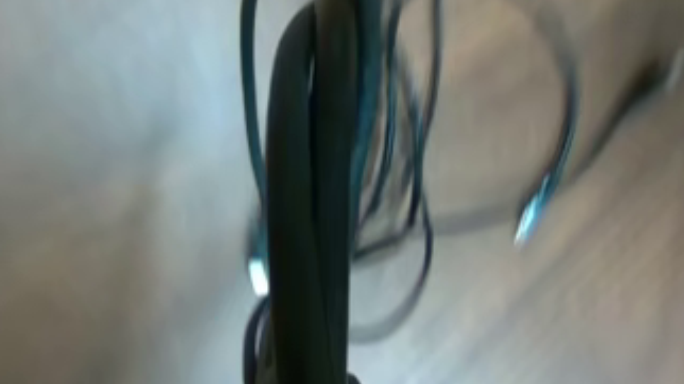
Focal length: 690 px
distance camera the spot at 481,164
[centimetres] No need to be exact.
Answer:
Approx. 40 centimetres
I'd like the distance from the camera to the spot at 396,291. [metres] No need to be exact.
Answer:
Approx. 0.39 metres
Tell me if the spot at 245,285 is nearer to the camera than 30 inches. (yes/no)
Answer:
Yes
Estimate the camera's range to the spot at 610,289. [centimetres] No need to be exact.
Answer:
Approx. 43 centimetres
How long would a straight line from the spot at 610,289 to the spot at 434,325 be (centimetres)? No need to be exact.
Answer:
Approx. 12 centimetres
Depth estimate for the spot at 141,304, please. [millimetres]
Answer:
Approx. 348 millimetres
